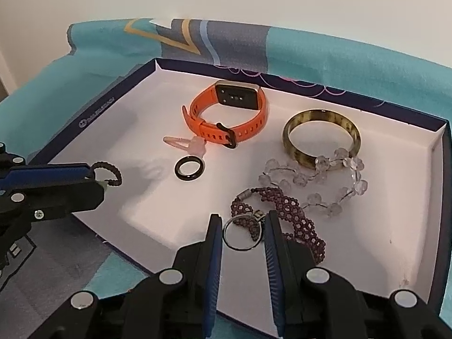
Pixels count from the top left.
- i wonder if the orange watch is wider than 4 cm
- yes
